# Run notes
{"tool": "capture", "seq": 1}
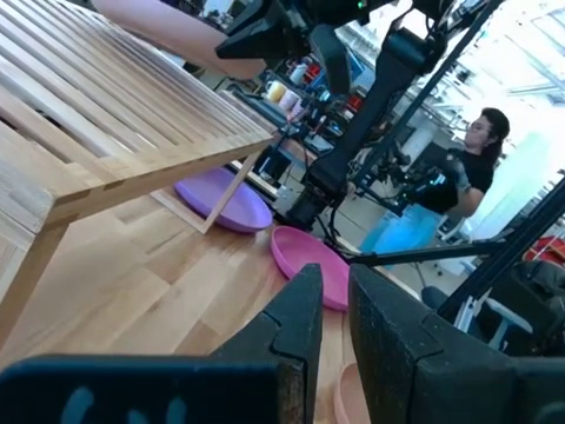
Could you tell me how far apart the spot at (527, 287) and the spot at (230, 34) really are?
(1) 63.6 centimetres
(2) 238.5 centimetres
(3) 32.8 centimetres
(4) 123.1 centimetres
(2)
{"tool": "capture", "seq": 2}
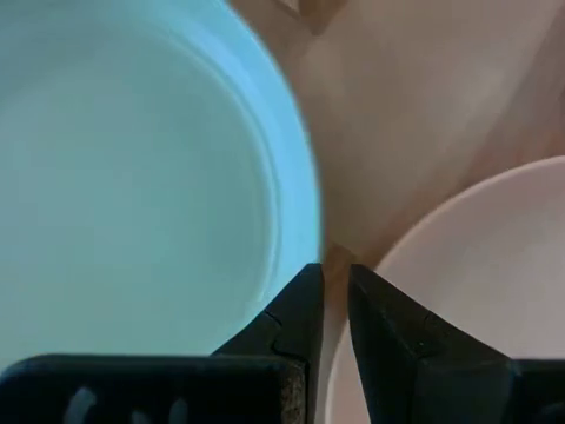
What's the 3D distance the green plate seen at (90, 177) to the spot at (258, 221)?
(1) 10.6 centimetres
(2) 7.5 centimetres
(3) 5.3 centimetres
(2)
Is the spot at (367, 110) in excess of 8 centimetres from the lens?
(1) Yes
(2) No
(1)
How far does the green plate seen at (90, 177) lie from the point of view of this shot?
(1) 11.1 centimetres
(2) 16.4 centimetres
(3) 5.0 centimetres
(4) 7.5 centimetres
(2)
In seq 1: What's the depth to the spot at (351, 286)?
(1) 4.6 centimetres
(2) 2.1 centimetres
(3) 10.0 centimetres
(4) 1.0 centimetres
(3)
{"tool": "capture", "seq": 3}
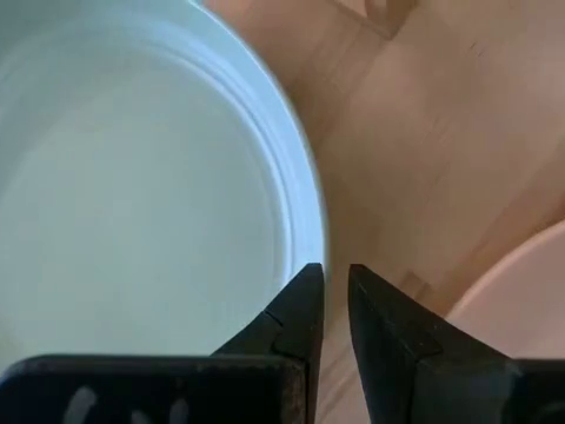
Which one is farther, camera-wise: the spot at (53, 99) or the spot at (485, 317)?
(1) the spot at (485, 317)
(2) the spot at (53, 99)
(2)
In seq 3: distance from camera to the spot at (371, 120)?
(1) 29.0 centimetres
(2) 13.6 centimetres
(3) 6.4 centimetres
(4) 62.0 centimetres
(2)
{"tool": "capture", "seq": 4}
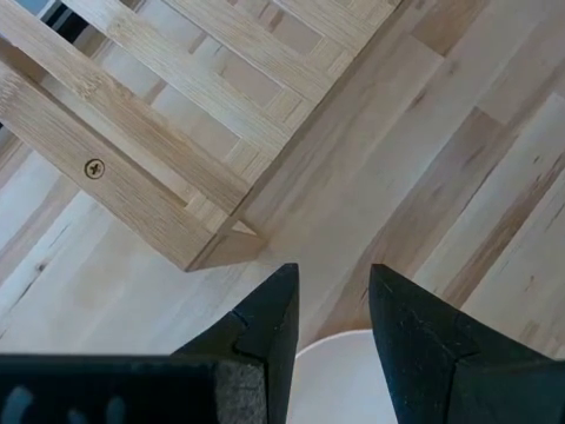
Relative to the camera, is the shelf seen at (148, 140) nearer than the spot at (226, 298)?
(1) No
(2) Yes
(2)
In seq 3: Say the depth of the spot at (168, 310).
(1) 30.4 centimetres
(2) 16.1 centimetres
(2)
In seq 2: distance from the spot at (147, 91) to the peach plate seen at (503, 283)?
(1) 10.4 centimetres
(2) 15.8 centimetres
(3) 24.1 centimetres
(2)
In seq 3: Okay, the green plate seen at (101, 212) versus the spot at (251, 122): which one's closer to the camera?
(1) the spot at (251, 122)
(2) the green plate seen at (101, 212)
(1)
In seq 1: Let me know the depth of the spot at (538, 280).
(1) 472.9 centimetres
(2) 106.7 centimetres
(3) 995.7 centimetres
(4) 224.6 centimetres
(4)
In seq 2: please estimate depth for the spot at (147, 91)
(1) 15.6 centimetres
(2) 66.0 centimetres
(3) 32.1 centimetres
(1)
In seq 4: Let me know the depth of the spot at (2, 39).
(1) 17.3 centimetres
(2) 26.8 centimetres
(1)
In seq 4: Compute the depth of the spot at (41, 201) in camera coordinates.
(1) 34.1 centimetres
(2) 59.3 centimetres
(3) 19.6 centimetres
(1)
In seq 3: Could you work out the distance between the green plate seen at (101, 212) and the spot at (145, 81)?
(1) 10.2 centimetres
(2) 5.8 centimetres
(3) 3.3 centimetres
(2)
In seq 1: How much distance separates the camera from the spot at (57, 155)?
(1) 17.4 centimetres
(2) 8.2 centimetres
(1)
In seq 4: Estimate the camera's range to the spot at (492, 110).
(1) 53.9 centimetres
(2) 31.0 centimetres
(2)
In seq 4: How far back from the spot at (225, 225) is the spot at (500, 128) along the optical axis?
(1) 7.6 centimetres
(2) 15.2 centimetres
(2)
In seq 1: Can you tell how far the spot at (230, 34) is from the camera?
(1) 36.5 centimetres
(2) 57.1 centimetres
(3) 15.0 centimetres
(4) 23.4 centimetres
(1)
